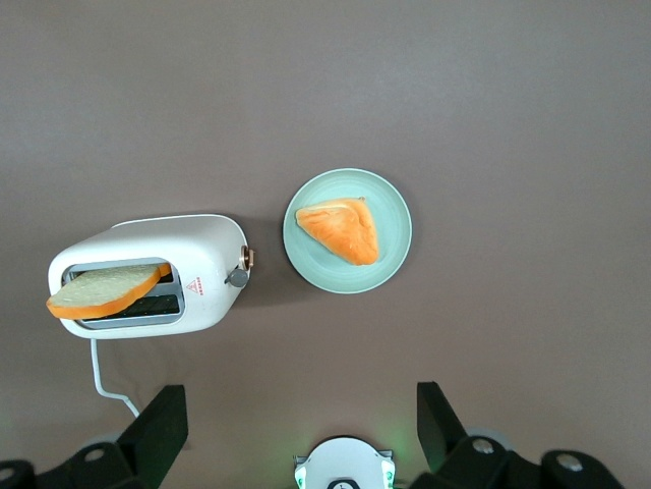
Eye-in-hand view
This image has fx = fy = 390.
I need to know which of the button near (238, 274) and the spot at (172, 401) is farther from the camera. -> The button near (238, 274).
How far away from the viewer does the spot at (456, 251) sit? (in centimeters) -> 63.6 centimeters.
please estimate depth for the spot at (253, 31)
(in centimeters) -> 55.7 centimeters.
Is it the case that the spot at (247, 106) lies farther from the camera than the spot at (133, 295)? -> Yes.
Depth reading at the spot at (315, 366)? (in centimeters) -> 69.1 centimeters.
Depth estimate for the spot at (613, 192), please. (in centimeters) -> 61.1 centimeters.
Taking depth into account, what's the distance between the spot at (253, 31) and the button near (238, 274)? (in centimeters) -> 34.8 centimeters.
